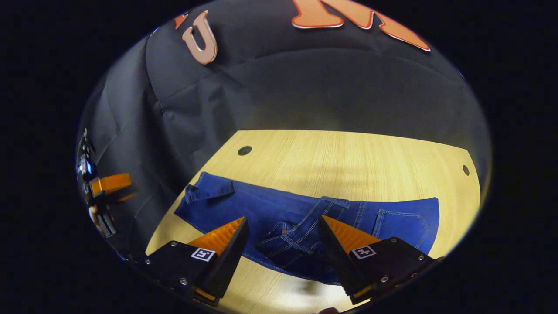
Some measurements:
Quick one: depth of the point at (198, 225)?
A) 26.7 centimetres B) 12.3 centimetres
A
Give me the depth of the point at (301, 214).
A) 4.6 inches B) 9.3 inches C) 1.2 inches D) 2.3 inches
B
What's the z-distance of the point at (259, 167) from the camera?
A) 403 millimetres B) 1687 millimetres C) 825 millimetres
A
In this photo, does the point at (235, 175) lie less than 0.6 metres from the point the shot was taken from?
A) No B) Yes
B
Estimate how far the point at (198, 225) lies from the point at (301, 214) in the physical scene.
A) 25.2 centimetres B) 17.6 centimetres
A
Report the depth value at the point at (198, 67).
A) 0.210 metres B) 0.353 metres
B
